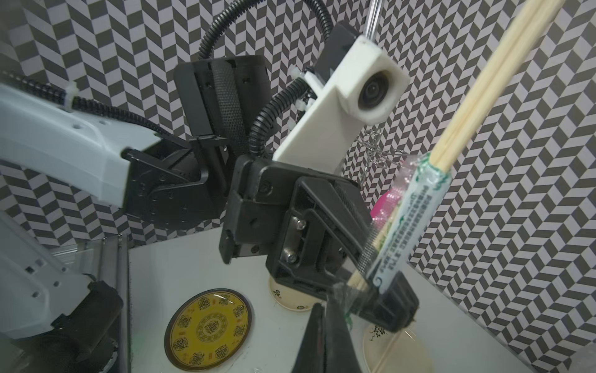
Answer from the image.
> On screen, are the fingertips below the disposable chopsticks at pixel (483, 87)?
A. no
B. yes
B.
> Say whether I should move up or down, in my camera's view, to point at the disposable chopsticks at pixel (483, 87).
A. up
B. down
A.
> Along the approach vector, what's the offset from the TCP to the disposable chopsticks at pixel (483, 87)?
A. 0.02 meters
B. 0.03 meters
A.
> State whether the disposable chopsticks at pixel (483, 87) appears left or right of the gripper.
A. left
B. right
B.
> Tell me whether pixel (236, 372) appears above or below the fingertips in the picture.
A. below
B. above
A.
